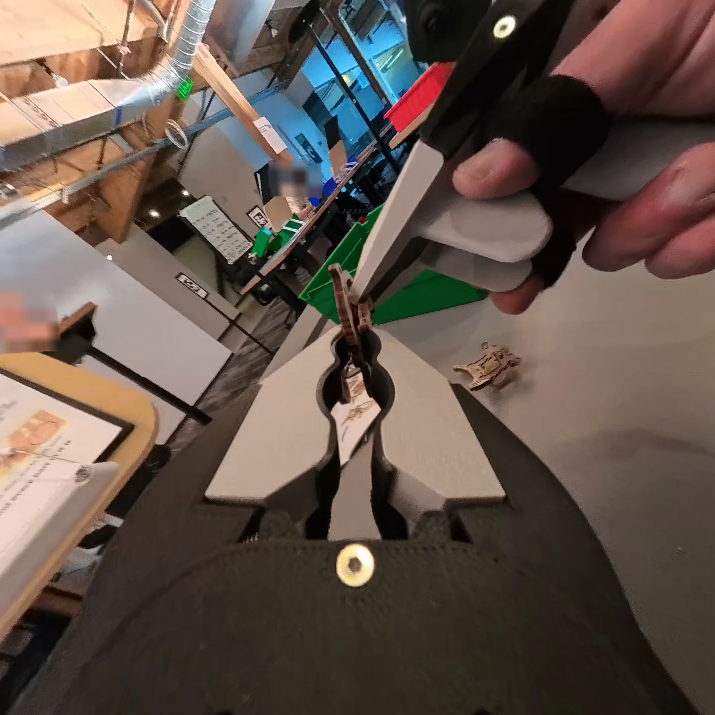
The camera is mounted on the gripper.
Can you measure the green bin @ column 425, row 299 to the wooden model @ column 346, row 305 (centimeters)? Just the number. 26.1
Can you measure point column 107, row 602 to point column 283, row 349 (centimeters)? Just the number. 70.1
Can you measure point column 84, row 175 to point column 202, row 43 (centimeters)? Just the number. 222.8
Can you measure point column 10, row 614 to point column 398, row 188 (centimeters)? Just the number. 34.9
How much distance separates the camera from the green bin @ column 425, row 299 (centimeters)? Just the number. 36.7
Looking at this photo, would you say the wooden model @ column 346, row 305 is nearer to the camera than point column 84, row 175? yes
